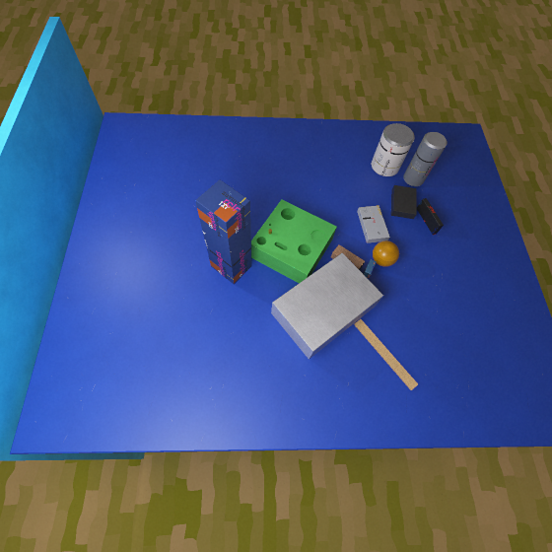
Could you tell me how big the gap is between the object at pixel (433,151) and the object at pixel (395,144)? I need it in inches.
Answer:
0.6
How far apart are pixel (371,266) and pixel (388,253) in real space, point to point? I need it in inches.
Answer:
2.0
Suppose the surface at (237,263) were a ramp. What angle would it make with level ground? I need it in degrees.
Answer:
90
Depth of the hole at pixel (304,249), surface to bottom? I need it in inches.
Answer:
1.0
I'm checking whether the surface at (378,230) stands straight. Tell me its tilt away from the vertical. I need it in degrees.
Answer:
90
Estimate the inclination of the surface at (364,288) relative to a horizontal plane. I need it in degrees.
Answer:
0
